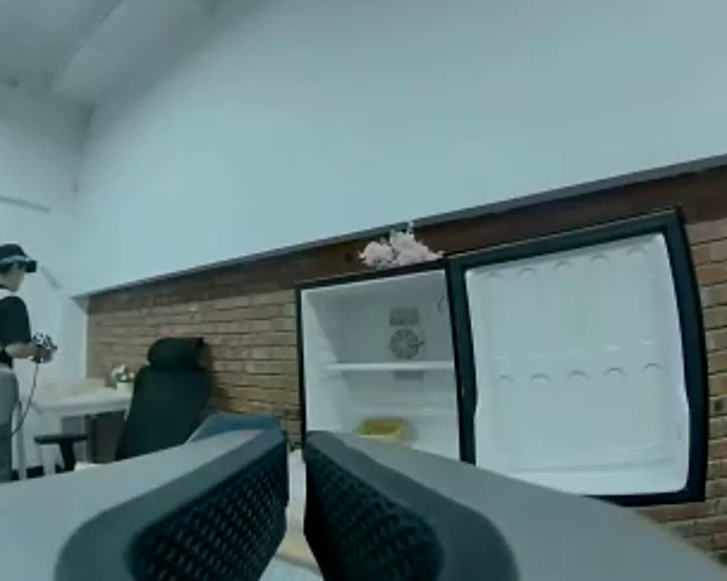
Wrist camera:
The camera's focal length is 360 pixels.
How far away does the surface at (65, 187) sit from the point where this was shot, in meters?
approximately 2.448 meters
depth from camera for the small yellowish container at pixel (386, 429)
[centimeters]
approximately 103.7 centimeters
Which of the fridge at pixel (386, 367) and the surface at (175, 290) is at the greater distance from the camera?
the surface at (175, 290)
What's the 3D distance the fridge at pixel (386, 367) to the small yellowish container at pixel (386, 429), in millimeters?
approximately 217 millimeters
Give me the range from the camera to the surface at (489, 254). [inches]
approximately 27.3 inches
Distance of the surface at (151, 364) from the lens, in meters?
approximately 1.713 meters
